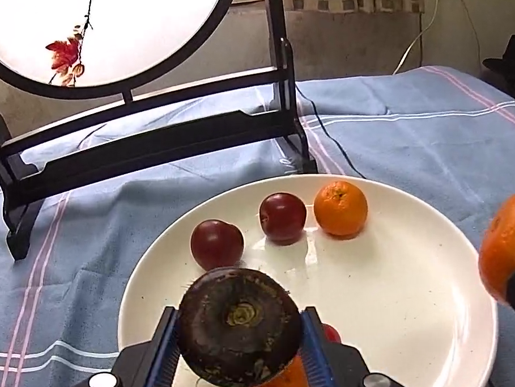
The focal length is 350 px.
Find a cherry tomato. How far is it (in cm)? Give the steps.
Location: (216, 243)
Edge pixels: (190, 248), (243, 239)
Apparent size = √((243 - 190)² + (248 - 239)²) = 54 px
Real size ≈ 4.0 cm
Distance = focal length · real size / apparent size = 350 · 4.0 / 54 = 25.9 cm
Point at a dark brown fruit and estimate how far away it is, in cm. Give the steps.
Location: (238, 322)
Edge pixels: (178, 328), (301, 328)
Apparent size = 301 - 178 = 123 px
Real size ≈ 4.0 cm
Distance = focal length · real size / apparent size = 350 · 4.0 / 123 = 11.4 cm
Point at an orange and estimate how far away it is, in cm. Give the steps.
Location: (339, 207)
Edge pixels: (340, 181), (340, 236)
Apparent size = 236 - 181 = 55 px
Real size ≈ 4.5 cm
Distance = focal length · real size / apparent size = 350 · 4.5 / 55 = 28.6 cm
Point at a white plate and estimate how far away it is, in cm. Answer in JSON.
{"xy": [402, 294], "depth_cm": 23.2}
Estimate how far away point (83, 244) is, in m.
0.329
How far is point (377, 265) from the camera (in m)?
0.256
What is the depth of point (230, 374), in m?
0.100
